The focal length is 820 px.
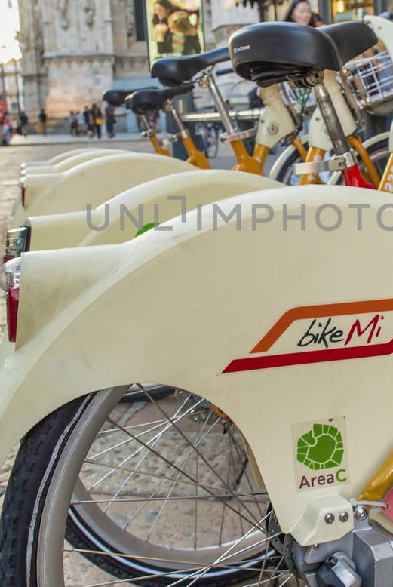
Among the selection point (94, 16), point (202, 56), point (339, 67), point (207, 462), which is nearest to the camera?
point (207, 462)

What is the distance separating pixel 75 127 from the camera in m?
31.8

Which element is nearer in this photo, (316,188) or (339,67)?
(316,188)

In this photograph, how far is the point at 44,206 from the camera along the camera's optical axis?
257 cm

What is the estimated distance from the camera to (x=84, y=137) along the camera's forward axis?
30.4 m

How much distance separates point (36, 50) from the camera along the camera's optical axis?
130 feet

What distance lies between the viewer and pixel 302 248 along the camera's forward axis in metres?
1.10

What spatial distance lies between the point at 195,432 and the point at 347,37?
1268mm

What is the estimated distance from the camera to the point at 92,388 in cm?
109

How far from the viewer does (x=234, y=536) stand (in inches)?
78.5

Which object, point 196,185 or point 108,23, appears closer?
point 196,185

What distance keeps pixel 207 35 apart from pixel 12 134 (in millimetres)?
11244

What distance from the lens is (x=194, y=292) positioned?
1.09 meters

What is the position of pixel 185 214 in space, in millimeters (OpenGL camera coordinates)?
(-16, 113, -1173)

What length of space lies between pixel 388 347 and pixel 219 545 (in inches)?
35.5

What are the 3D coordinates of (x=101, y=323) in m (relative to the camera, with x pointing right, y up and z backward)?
(-0.12, -0.04, -1.08)

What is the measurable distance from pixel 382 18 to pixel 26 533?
2.60 metres

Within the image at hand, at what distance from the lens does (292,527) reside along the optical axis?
46.2 inches

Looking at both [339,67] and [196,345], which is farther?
[339,67]

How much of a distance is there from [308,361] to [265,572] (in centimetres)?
50

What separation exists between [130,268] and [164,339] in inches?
4.1

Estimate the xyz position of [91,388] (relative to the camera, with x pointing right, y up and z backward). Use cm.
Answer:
(-13, -12, -109)

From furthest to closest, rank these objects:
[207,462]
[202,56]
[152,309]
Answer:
[202,56] → [207,462] → [152,309]
